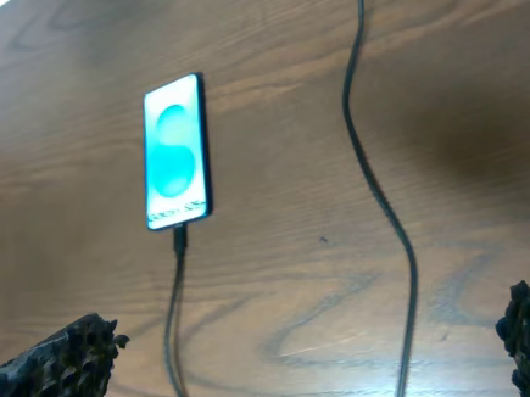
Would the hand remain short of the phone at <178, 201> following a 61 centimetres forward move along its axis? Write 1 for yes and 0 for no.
0

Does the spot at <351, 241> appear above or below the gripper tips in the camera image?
above

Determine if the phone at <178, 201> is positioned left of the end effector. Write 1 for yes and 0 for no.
1

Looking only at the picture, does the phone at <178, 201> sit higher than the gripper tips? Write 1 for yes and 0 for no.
1

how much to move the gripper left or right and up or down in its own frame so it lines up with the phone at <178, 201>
11.2 centimetres left, then 9.6 centimetres down

